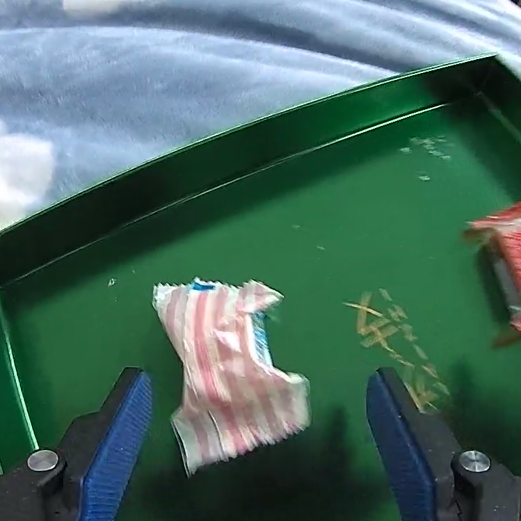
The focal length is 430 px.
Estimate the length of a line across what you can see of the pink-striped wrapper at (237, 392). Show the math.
True size ≈ 6.1 cm
Edges: (221, 283), (247, 452)
Size in pixels = sqrt((247 - 221)^2 + (452 - 283)^2) = 171 px
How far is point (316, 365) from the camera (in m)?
0.161
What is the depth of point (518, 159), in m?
0.203
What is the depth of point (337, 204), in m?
0.191
